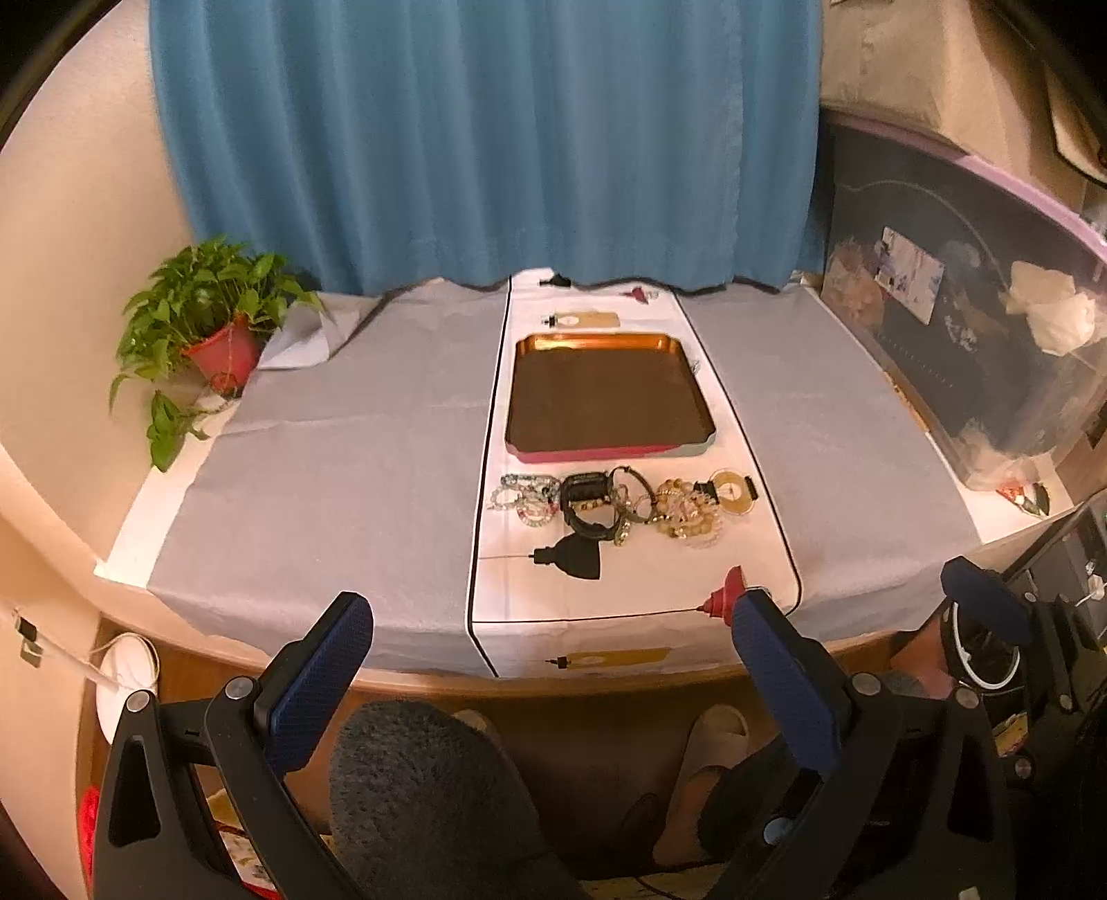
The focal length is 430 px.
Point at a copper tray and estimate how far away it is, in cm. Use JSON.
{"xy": [609, 395], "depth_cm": 56.1}
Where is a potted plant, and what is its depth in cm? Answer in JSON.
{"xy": [209, 311], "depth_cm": 52.3}
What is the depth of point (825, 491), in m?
0.43
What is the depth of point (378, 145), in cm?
54.7
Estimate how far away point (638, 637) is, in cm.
37.8
